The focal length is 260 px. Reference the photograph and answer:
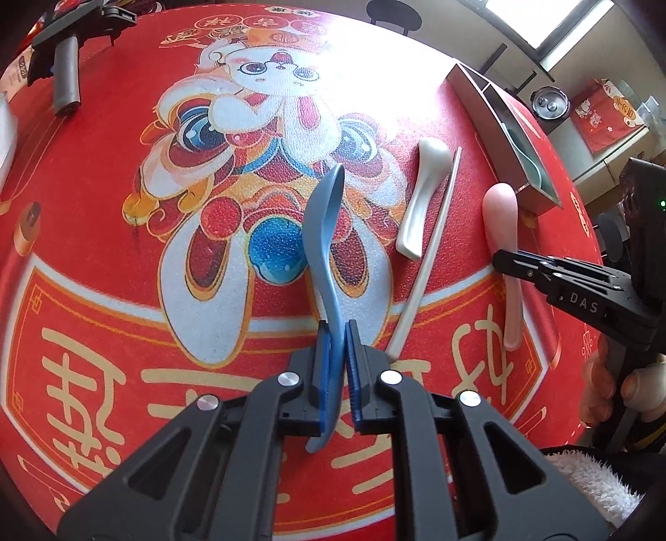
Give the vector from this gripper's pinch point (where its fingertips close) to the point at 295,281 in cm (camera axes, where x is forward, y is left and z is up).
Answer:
(0.4, 2.0, 2.7)

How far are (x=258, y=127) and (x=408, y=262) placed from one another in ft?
0.47

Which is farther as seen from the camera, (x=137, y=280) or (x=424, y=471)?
(x=137, y=280)

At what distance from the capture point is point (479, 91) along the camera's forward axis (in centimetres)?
25.0

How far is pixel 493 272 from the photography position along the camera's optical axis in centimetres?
18.7

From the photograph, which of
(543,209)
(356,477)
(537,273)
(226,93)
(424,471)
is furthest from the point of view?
(543,209)

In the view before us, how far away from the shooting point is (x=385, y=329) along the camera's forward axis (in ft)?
0.46

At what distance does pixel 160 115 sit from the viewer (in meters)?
0.14

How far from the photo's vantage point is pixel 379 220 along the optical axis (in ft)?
0.54

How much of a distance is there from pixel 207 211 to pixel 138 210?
46 mm

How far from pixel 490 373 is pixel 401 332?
0.297 feet

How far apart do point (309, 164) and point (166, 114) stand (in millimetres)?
127

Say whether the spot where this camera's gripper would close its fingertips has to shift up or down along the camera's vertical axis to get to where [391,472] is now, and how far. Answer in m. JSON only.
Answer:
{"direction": "down", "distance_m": 0.086}

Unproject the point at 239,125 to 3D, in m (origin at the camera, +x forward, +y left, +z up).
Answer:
(0.158, 0.068, 0.103)

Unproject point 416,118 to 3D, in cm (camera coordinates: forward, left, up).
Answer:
(22.8, -8.8, 15.7)

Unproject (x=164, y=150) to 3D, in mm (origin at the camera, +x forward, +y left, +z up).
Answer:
(134, 115, 80)

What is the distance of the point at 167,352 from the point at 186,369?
13mm

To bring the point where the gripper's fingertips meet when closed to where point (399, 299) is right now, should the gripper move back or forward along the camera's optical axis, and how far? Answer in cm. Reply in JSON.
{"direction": "forward", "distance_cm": 2.0}

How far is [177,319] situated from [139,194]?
0.08 metres

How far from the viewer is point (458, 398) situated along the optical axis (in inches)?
2.58

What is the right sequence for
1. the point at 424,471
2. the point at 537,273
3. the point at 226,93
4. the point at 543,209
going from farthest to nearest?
the point at 543,209, the point at 226,93, the point at 537,273, the point at 424,471

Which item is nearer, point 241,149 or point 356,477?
point 356,477

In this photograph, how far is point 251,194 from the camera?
0.469 feet

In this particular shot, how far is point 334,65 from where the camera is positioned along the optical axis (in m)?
0.23

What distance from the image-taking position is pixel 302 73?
202 millimetres

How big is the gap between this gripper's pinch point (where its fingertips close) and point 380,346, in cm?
2.9

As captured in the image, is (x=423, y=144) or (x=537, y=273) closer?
(x=537, y=273)
